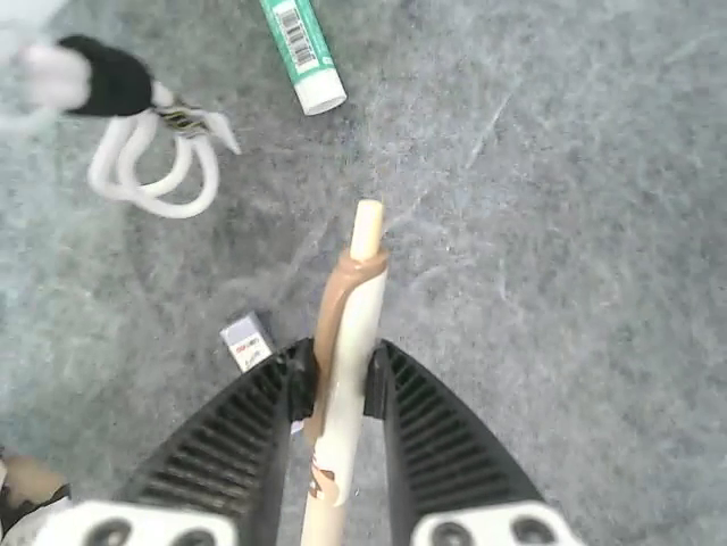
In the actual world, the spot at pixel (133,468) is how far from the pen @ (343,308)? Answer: 205 mm
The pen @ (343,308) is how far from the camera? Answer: 124 mm
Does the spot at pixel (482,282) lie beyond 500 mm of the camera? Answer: Nope
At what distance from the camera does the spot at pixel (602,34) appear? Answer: 224 mm
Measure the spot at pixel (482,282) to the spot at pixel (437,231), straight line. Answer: 32 mm
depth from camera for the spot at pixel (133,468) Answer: 265 mm
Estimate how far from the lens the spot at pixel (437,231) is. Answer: 240 mm
